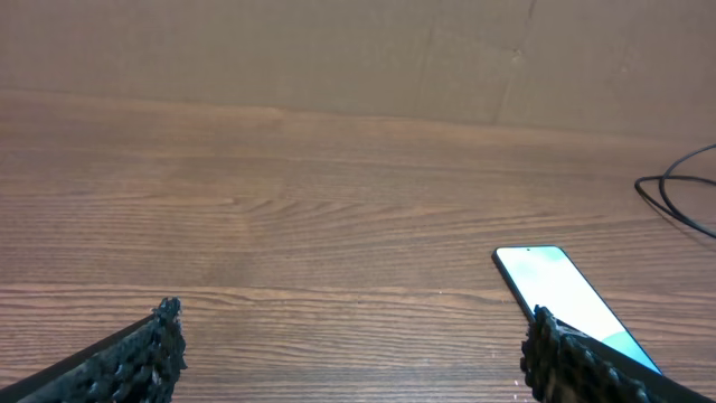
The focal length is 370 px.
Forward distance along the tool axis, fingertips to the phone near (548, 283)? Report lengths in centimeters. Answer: 19.3 cm
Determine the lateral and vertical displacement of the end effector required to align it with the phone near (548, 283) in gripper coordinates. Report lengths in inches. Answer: Right 6.8 in, then down 5.5 in
